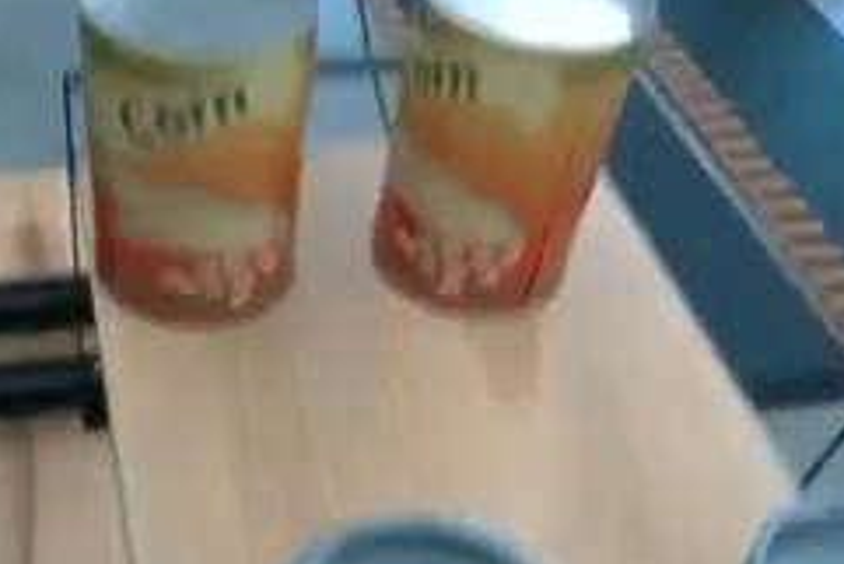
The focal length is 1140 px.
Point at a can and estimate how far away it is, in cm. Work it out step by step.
Position in the image: (197, 1)
Edge pixels: (89, 126), (302, 126)
Size in the image = 302 - 89 = 213 px
Actual size ~ 5.9 cm
Distance = focal length * actual size / size in the image = 1140 * 5.9 / 213 = 31.6 cm
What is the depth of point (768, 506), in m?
0.323
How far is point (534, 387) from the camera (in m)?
0.347
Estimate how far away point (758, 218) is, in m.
1.868
